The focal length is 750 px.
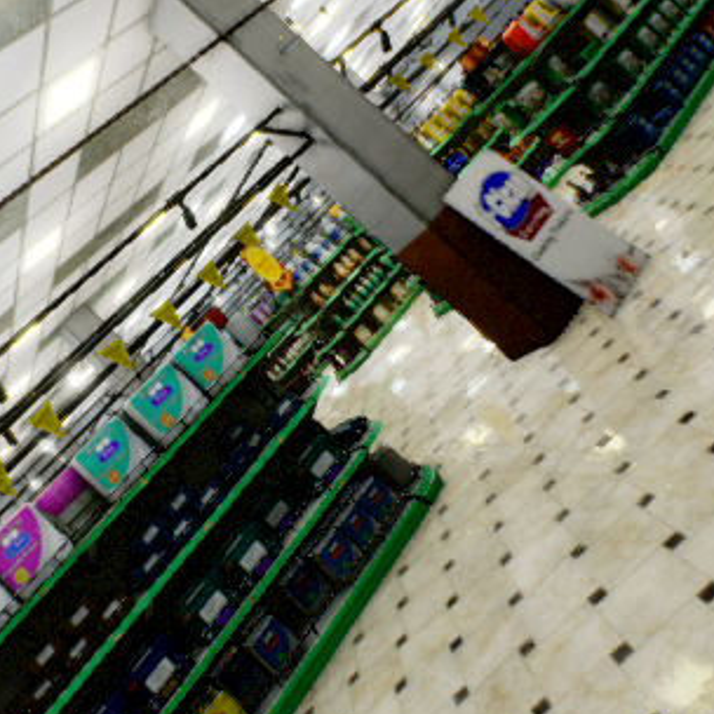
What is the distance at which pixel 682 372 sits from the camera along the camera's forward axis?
202 inches

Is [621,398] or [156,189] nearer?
[621,398]

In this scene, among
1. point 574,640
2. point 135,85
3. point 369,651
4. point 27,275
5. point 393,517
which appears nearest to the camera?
point 574,640

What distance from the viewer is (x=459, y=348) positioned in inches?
396

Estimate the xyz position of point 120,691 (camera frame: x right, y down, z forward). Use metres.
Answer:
(-1.65, 2.29, 5.08)

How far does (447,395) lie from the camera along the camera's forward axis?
8.80m

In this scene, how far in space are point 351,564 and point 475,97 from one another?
6.26 m

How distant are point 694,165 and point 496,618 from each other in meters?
5.67

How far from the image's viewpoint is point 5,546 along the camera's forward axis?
4.98 meters

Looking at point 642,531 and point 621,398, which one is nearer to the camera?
point 642,531

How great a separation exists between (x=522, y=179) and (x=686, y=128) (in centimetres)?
360

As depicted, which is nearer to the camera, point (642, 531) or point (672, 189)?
point (642, 531)

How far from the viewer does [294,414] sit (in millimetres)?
6312

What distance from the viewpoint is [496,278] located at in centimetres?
730

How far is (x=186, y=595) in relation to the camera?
19.0 ft

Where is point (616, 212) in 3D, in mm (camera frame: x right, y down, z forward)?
(2815, -1680, 9215)

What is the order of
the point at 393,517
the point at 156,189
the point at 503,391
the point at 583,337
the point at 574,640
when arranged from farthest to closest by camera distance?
1. the point at 156,189
2. the point at 503,391
3. the point at 583,337
4. the point at 393,517
5. the point at 574,640

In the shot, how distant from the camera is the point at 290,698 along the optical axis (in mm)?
5556

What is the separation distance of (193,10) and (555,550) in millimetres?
5551

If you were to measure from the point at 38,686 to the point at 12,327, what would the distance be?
26.7 ft

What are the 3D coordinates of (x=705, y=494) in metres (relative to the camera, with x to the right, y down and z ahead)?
(1.59, 0.63, 4.03)

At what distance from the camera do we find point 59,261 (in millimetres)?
11041

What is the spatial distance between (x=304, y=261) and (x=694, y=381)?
11.4 metres
